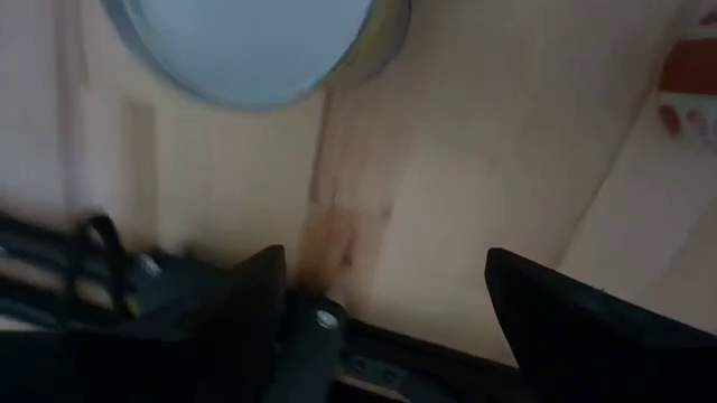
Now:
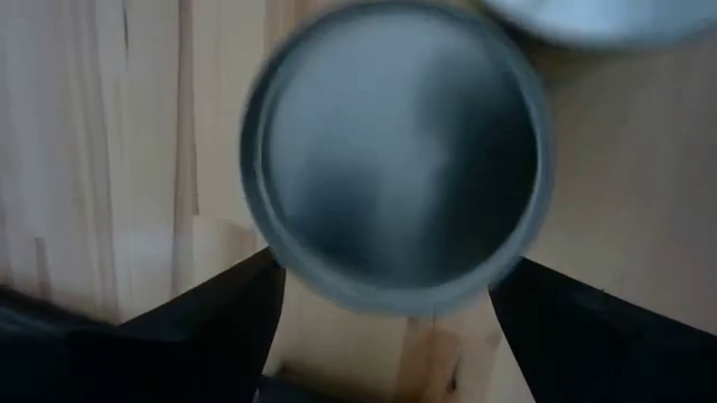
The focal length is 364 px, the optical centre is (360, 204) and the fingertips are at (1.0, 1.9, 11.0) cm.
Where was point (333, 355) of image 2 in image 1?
[238, 235]
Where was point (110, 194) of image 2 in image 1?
out of view
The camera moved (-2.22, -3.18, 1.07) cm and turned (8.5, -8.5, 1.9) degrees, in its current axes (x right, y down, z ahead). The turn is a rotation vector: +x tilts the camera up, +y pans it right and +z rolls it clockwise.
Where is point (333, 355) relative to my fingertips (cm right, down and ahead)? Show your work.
Match in image 1: (238, 235)
Lens distortion: small
Corrected for the turn = (238, 235) rotated by (-8.5, 8.5, -1.9) degrees = (295, 291)
Parallax in y = 291 - 355 = -64 px
Pixels from centre = 291 - 204 = 87 px
Depth = (focal length × move down - pixels from centre × move ahead) / parallax = (364 × (-3.18) - 87 × 1.07) / (-64) = (-1157.52 - 93.09) / (-64) = -1250.61 / (-64) = 19.5 cm
Right of the camera = (x - centre x) × depth / focal length = (333 - 360) × 19.5 / 364 = -1.4 cm
Down from the camera = (y - centre y) × depth / focal length = (355 - 204) × 19.5 / 364 = 8.1 cm
Offset = (right, down, depth) - fingertips = (-1.4, 8.1, 19.5) - (1.0, 1.9, 11.0) = (-2.4, 6.2, 8.5) cm
Would closing now pinch that exact spot? no
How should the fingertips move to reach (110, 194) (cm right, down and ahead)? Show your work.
Match in image 1: out of view, so can't triangulate
Estimated depth ≈ 21.4 cm
Right of the camera ≈ -14.9 cm
Down from the camera ≈ -0.6 cm
Offset = (right, down, depth) - fingertips = (-14.9, -0.6, 21.4) - (1.0, 1.9, 11.0) = (-15.9, -2.5, 10.4) cm
Would closing now pinch that exact spot? no
